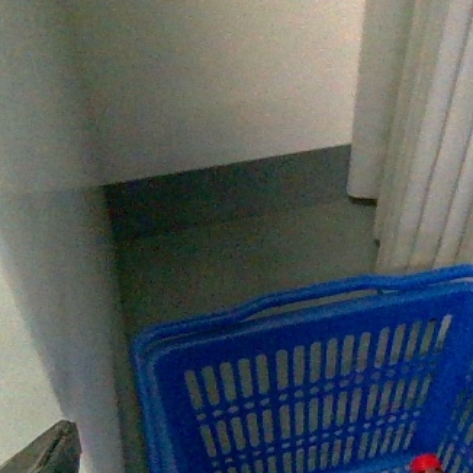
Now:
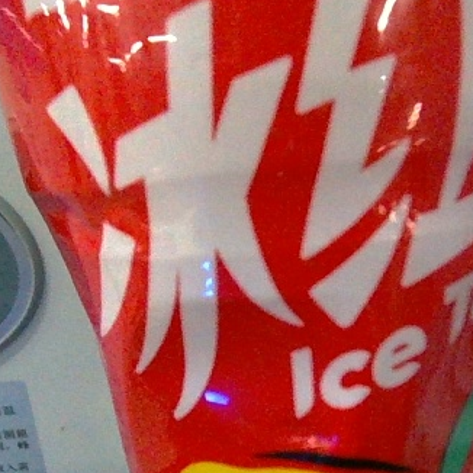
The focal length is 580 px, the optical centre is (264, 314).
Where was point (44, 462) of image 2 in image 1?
out of view
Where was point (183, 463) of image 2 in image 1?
moved
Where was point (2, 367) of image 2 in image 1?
out of view
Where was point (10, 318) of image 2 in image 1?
out of view
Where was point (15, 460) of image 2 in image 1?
out of view
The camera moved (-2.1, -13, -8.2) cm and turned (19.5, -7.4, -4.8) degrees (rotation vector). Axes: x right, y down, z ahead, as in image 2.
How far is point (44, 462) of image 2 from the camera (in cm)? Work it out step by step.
Match in image 1: out of view, so can't triangulate
Depth ≈ 23.9 cm
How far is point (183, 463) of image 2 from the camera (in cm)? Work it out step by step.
Match in image 1: it moved, so can't triangulate
Depth ≈ 6.2 cm
